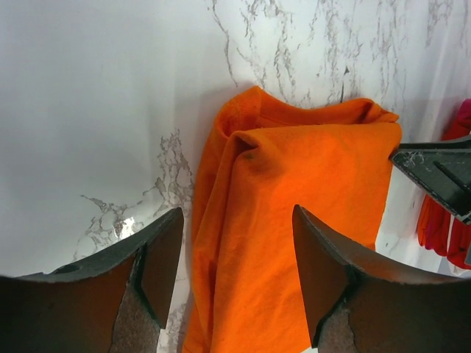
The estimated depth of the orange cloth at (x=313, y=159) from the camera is 0.178m.
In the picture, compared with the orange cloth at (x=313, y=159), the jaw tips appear lower.
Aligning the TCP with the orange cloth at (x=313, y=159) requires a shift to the right.
